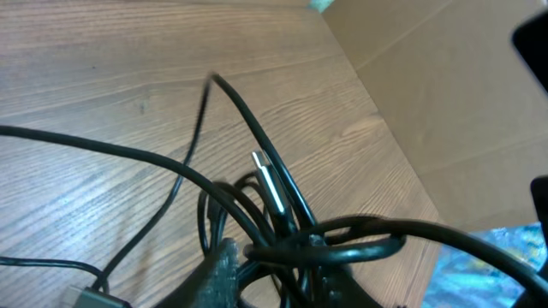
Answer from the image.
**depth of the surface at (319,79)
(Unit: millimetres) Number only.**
725

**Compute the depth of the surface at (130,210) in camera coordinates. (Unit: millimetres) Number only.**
341

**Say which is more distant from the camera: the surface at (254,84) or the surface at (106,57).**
surface at (254,84)

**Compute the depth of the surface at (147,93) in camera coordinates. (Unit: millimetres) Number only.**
414

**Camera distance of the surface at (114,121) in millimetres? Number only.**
369

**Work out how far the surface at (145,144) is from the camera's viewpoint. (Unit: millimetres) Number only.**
384

